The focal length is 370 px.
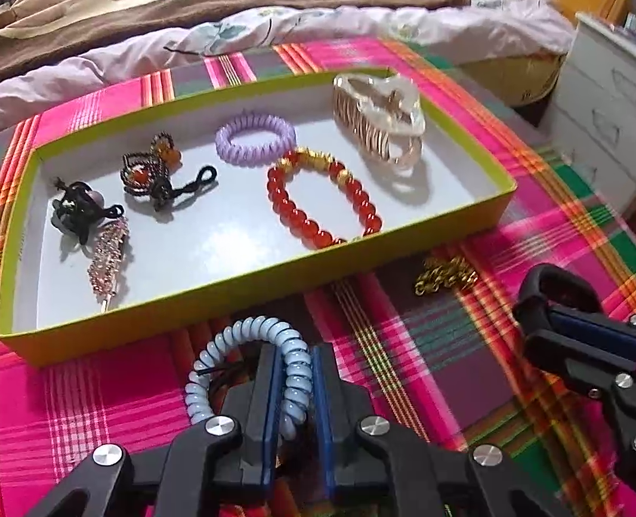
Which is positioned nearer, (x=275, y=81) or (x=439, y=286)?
(x=439, y=286)

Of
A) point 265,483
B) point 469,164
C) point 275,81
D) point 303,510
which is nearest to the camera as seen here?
point 265,483

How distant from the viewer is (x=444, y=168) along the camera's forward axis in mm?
240

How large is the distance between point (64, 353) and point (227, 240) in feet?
0.337

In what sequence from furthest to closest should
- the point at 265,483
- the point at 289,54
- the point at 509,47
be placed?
the point at 509,47 > the point at 289,54 > the point at 265,483

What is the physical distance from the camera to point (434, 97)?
30.7cm

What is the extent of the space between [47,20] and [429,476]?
1.033 metres

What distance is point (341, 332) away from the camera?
0.167 m

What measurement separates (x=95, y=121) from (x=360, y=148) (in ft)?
0.747

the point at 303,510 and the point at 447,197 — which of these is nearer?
the point at 303,510

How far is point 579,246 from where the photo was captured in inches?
8.31

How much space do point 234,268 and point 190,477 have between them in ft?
0.416

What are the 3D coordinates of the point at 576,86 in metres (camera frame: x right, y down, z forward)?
(0.733, -0.478, 0.754)

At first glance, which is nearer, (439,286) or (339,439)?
(339,439)

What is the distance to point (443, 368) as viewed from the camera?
0.158 m

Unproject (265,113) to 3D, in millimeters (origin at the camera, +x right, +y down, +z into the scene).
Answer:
(-38, -106, 251)

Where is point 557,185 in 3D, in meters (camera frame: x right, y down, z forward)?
(0.195, -0.058, 0.248)

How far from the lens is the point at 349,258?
166 millimetres

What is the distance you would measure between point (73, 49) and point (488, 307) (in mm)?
721

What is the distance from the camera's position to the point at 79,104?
27.9cm

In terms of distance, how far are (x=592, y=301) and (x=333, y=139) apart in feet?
0.644

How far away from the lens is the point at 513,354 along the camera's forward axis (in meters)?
0.163

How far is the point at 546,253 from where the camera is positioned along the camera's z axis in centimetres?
20.4
